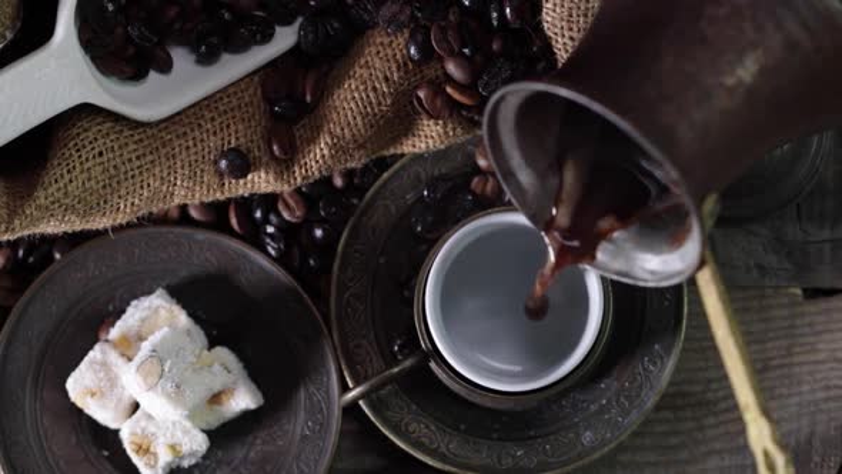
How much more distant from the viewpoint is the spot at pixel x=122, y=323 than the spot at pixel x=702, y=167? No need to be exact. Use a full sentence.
Taking the spot at pixel x=702, y=167 as the reference, the spot at pixel x=122, y=323 is farther away by 112 millimetres.
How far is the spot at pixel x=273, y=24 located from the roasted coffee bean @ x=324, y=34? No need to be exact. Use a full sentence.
The actual distance between the spot at pixel x=273, y=24 and the roasted coffee bean @ x=324, y=34 is close to 15 millimetres.
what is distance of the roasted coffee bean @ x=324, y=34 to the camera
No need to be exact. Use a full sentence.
Looking through the camera, the roasted coffee bean @ x=324, y=34 is about 471 millimetres away.
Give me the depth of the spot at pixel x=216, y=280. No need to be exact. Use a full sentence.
The range from the camera to the spot at pixel x=216, y=280 is 492 millimetres.
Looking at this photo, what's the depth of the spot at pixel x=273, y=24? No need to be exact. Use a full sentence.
The camera is separated from the spot at pixel x=273, y=24 by 474 millimetres.
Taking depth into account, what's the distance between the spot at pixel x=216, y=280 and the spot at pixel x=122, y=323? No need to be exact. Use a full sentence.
The distance separating the spot at pixel x=216, y=280 and the spot at pixel x=122, y=323 is roughly 30 millimetres.
